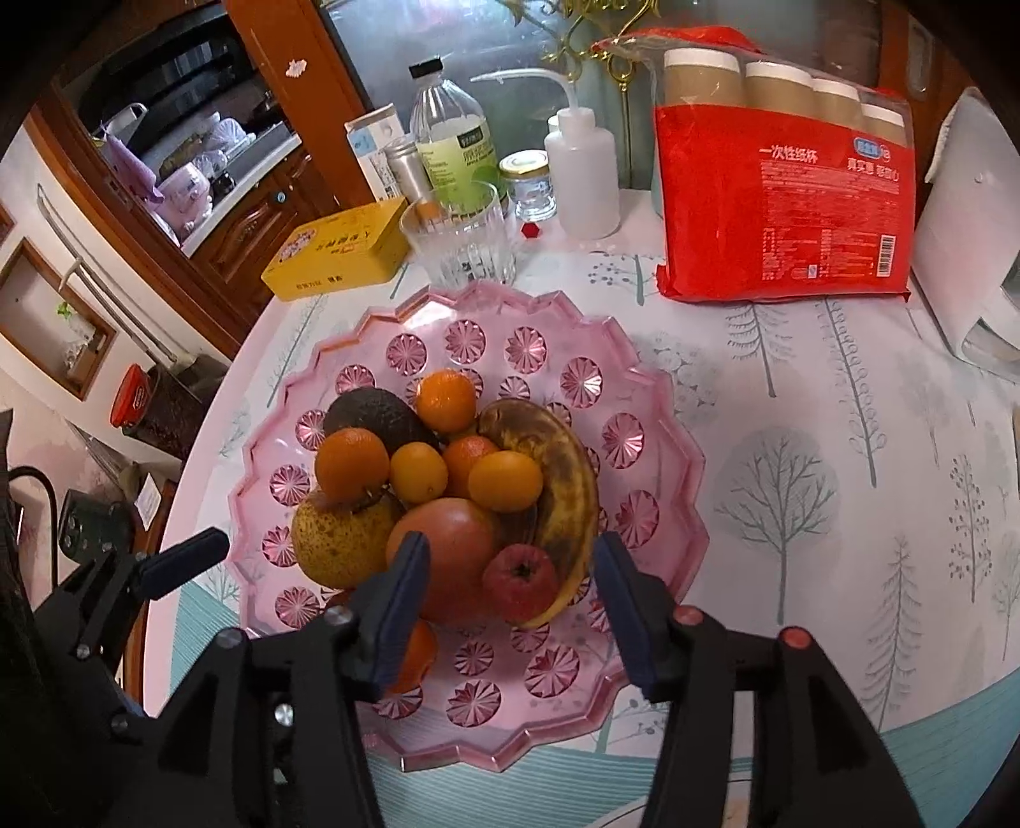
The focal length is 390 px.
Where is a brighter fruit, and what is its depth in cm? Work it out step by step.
Position in the image: (504, 481)
Edges: (468, 481), (542, 481)
Span in the image = 542 − 468 = 74 px
Actual span ≈ 3.7 cm
Depth = focal length × actual span ÷ span in the image = 390 × 3.7 ÷ 74 = 19.5 cm
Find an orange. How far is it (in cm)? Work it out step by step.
Position in the image: (444, 400)
Edges: (443, 370), (446, 434)
Span in the image = √((446 − 443)² + (434 − 370)²) = 64 px
Actual span ≈ 3.9 cm
Depth = focal length × actual span ÷ span in the image = 390 × 3.9 ÷ 64 = 23.8 cm
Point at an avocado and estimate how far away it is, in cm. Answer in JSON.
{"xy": [377, 409], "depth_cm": 21.9}
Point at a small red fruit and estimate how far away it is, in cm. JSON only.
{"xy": [518, 579], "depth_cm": 15.2}
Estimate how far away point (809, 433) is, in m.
0.216
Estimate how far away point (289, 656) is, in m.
0.067
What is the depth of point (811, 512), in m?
0.195
